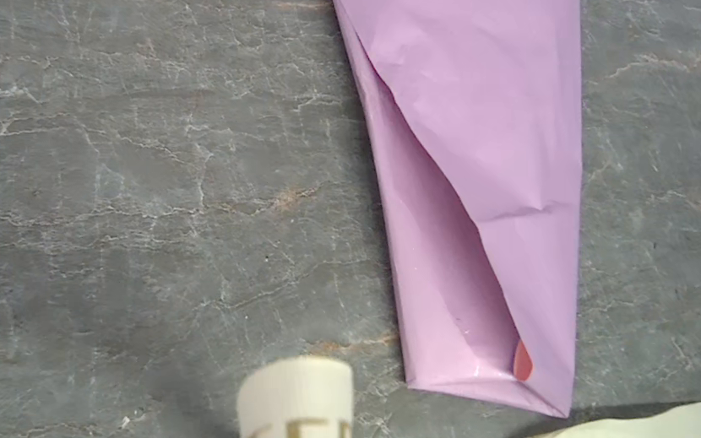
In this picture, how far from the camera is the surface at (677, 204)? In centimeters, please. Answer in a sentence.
From where the picture was taken, the surface at (677, 204) is about 55.4 centimeters away.
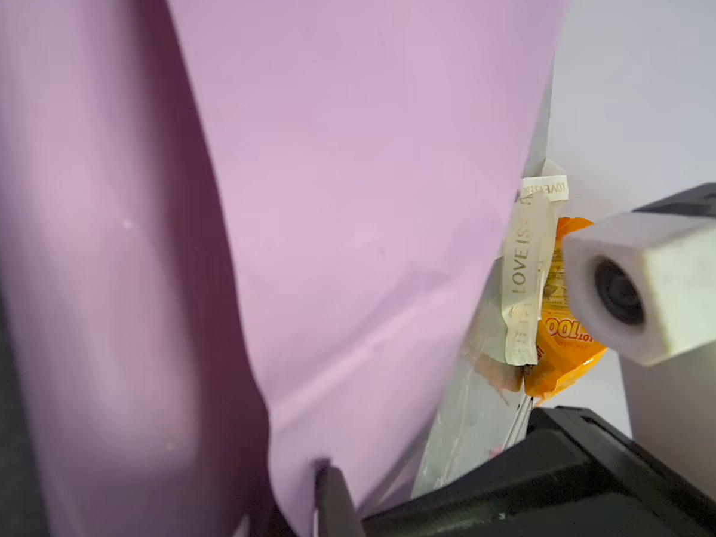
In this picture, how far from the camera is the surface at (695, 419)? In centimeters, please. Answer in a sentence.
From where the picture was taken, the surface at (695, 419) is about 11.8 centimeters away.
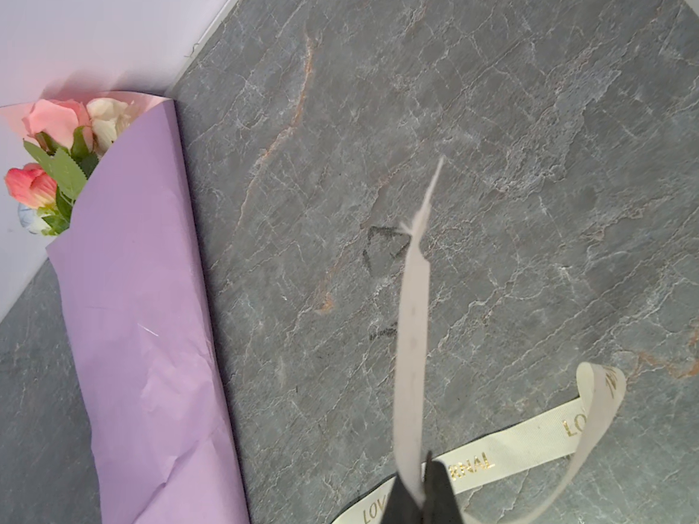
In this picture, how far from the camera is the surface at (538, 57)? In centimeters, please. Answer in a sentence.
From where the picture was taken, the surface at (538, 57) is about 24.6 centimeters away.
